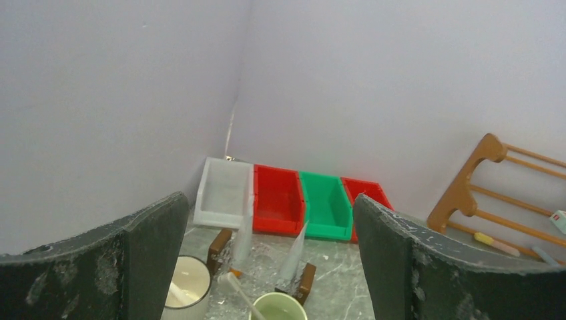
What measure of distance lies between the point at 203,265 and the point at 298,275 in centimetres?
17.7

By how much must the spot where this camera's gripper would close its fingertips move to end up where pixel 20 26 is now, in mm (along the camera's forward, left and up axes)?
(67, 192, 120)

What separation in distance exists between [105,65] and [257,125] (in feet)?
1.820

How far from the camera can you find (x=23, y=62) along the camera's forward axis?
0.226 m

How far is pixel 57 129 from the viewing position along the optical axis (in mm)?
274

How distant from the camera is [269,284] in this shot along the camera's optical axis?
1.771 feet

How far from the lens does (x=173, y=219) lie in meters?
0.126

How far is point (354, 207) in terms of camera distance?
0.148m

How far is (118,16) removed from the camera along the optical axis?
12.04 inches

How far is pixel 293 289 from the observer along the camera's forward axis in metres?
0.505

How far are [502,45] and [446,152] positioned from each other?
0.887 feet

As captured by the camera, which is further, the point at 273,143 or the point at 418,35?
the point at 273,143

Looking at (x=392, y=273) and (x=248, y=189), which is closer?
(x=392, y=273)

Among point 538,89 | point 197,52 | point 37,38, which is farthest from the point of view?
point 538,89

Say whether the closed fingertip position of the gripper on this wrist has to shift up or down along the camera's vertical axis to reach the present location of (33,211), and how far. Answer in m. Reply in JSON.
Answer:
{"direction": "down", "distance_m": 0.030}

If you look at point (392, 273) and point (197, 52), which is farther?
point (197, 52)

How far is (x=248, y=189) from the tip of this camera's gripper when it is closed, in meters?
0.526

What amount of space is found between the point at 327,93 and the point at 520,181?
1.827 ft

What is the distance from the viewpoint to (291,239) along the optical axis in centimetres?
67.0

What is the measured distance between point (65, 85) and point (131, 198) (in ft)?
0.709

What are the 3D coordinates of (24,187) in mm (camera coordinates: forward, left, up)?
(258, 234, -23)

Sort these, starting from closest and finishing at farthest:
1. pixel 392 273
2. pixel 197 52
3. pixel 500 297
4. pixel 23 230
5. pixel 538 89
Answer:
pixel 500 297 → pixel 392 273 → pixel 23 230 → pixel 197 52 → pixel 538 89

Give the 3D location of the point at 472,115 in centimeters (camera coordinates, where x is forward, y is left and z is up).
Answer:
(70.4, -47.0, 11.6)

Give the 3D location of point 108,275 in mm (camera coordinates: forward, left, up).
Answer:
(80, 49, -32)

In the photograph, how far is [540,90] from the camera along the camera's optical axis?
64.9 cm

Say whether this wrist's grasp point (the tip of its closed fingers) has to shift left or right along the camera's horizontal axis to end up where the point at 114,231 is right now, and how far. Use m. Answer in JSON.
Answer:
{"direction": "left", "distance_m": 0.046}

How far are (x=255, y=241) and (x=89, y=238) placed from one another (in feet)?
1.897
